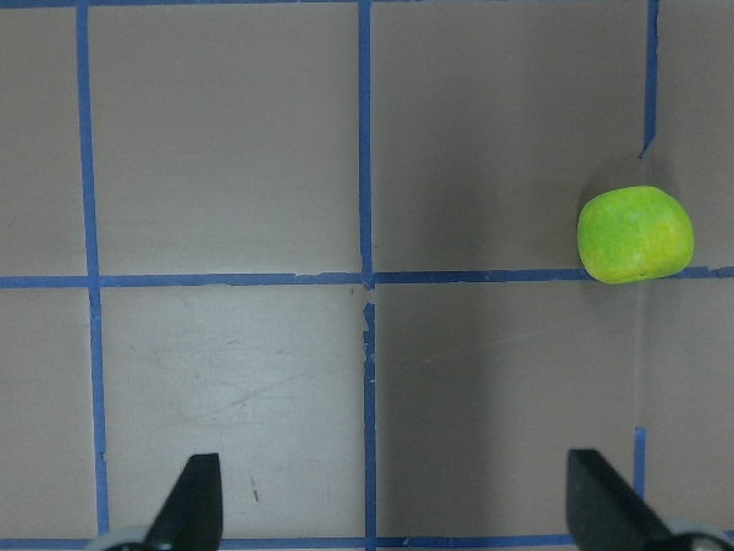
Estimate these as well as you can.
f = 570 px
Along the approach axis only, how far from the fingertips to the apple (centimeters)? Number only. Answer: 27
What's the vertical misalignment between the gripper heading and the apple, seen in the wrist cam (centimeters)? Number only. Use signs: + is up. Answer: 5
Figure out whether the apple lies left or right of the hand. Answer: right
